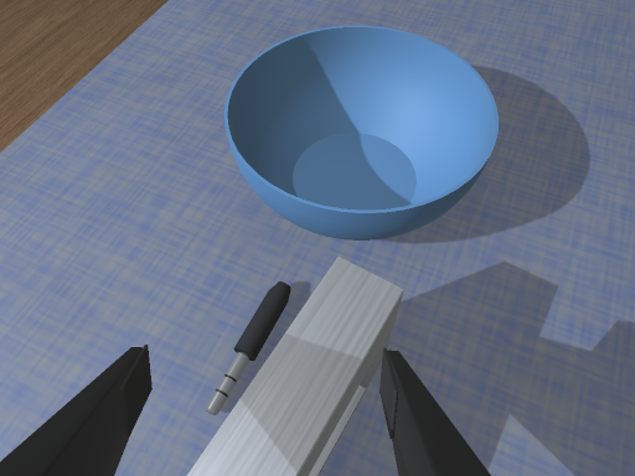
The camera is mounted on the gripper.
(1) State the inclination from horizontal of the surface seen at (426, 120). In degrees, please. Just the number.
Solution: 50
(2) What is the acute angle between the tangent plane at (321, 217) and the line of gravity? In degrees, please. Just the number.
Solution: 4
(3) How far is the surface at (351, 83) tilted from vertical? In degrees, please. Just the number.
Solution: 34
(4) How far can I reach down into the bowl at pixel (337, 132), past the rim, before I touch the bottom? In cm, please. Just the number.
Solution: 5.6
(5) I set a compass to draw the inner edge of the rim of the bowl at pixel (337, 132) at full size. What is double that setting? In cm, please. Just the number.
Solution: 13.7
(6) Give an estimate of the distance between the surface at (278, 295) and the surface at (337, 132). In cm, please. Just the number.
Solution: 12.8
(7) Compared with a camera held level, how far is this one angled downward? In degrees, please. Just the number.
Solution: 56
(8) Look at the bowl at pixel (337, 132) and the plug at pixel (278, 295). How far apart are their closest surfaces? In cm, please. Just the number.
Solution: 2.9
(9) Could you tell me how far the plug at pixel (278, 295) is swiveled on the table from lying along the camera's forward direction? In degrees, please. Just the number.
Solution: 26
